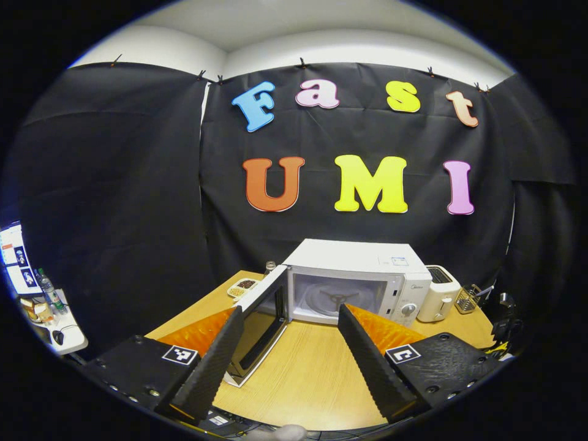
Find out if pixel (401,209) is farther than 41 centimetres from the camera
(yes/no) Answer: Yes.
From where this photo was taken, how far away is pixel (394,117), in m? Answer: 0.757
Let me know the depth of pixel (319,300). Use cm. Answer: 62.7
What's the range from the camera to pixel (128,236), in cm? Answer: 68.5
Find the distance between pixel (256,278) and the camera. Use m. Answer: 0.855
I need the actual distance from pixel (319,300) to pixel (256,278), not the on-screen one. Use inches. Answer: 13.6
